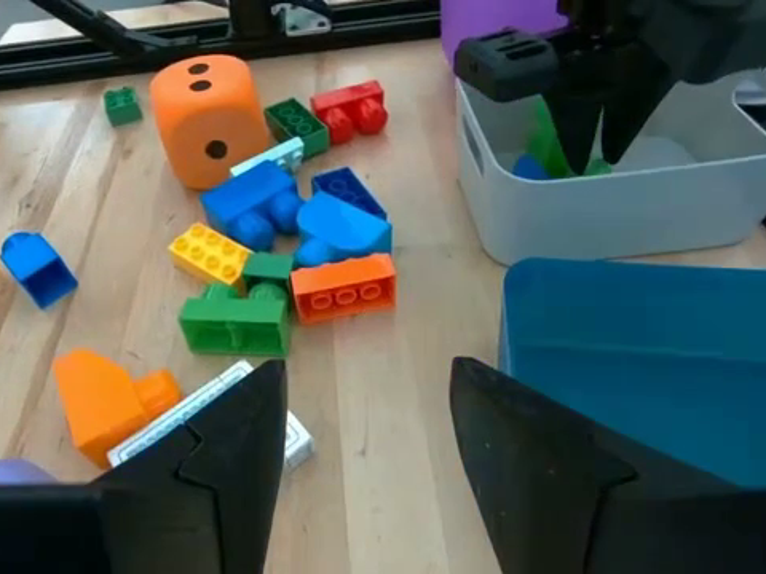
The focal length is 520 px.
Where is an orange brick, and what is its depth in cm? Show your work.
Pixel: (348, 287)
Endpoints: (294, 298), (394, 278)
Span in the image = sqrt((394 - 294)^2 + (298 - 278)^2) = 102 px
Physical span: about 6.4 cm
Distance = focal length * physical span / span in the image = 520 * 6.4 / 102 = 32.6 cm
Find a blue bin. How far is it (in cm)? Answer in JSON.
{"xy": [674, 349], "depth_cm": 29.1}
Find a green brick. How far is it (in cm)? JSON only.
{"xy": [291, 120], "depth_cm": 45.1}
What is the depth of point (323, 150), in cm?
45.2
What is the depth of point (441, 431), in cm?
28.3
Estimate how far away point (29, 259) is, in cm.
36.0
